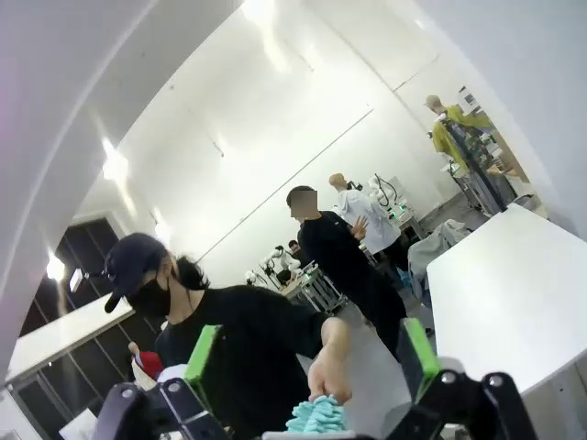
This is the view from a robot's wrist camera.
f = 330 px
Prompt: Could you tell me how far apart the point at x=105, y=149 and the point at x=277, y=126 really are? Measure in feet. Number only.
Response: 13.6

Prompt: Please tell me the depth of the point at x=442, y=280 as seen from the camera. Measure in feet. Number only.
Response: 4.4

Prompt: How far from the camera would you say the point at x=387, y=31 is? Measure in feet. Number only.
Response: 17.5

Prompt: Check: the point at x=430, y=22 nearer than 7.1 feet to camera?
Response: Yes.

